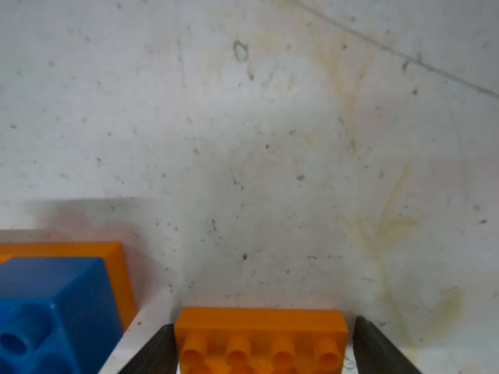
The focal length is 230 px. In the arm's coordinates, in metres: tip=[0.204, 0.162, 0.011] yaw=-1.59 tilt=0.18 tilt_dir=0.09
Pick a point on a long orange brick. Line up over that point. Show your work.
Long orange brick: at (261, 356)
Where the gripper would land: (264, 336)
Gap right in the image ≈ -0.001 m
Gap up in the image ≈ -0.002 m
Image right, in the arm's axes = (cos(yaw), sin(yaw)) = (cos(-1.59), sin(-1.59)) = (-0.019, -1.000)
Image up, in the arm's axes = (-sin(yaw), cos(yaw)) = (1.000, -0.019)
Move = gap right × image right + gap up × image up = -0.001 × (-0.019, -1.000) + (-0.002) × (1.000, -0.019) = (-0.002, 0.001) m
Goal = tip + move = (0.204, 0.162) + (-0.002, 0.001) = (0.202, 0.163) m
Length of the move = √((-0.002)² + 0.001²) = 0.002 m
Lined up before moving (within 0.02 m)? 0.002 < 0.02, so yes
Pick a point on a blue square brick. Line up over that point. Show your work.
Blue square brick: at (41, 306)
Where the gripper would land: (264, 336)
Gap right in the image ≈ -0.056 m
Gap up in the image ≈ 0.035 m
Image right, in the arm's axes = (cos(yaw), sin(yaw)) = (cos(-1.59), sin(-1.59)) = (-0.019, -1.000)
Image up, in the arm's axes = (-sin(yaw), cos(yaw)) = (1.000, -0.019)
Move = gap right × image right + gap up × image up = -0.056 × (-0.019, -1.000) + 0.035 × (1.000, -0.019) = (0.036, 0.055) m
Goal = tip + move = (0.204, 0.162) + (0.036, 0.055) = (0.240, 0.217) m
Length of the move = √(0.036² + 0.055²) = 0.066 m
Lined up before moving (within 0.02 m)? 0.066 ≥ 0.02, so no
